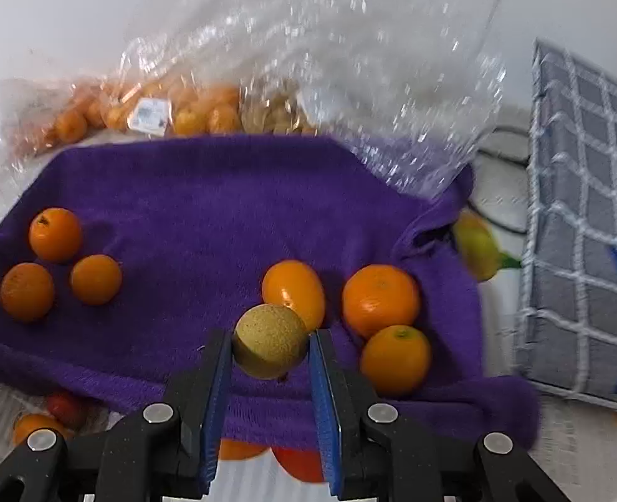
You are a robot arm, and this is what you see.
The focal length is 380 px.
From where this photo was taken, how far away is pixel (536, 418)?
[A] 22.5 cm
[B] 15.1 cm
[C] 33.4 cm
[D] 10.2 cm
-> B
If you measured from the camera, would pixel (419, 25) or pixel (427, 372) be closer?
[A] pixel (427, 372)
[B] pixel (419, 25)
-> A
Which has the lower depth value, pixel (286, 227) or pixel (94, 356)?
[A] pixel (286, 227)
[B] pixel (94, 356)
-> B
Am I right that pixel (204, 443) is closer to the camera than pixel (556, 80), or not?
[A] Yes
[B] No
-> A
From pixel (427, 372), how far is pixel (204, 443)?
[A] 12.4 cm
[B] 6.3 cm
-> A
